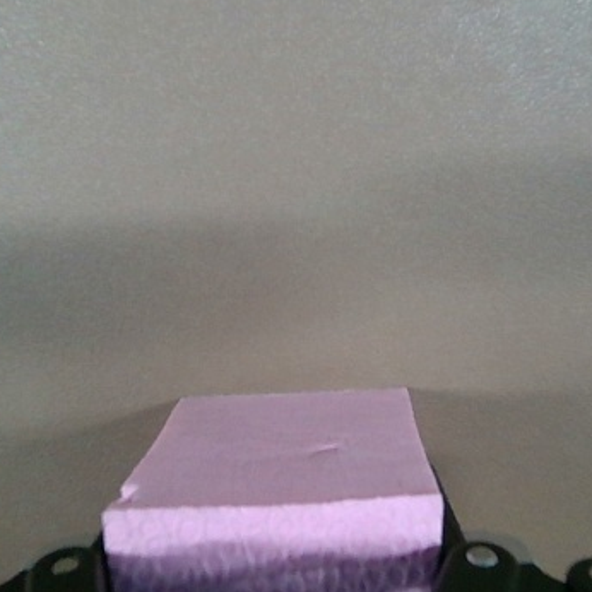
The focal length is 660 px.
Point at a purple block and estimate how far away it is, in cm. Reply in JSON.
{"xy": [274, 524], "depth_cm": 11.7}
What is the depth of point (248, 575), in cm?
11.8
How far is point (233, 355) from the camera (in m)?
0.174
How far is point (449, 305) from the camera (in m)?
0.172
